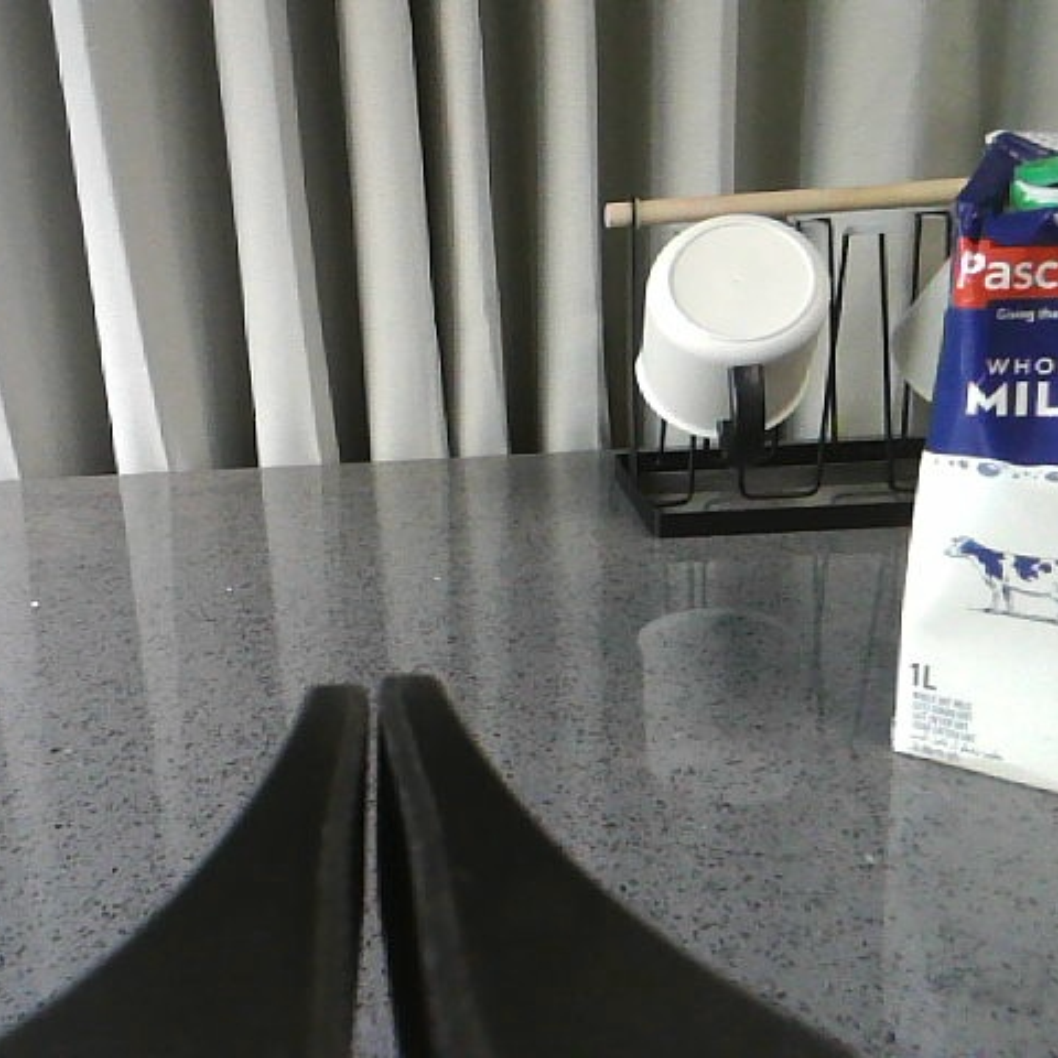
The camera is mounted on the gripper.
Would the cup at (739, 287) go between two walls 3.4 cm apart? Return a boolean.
false
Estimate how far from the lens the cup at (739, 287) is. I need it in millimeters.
542 mm, roughly.
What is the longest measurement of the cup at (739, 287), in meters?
About 0.119 m, I think.
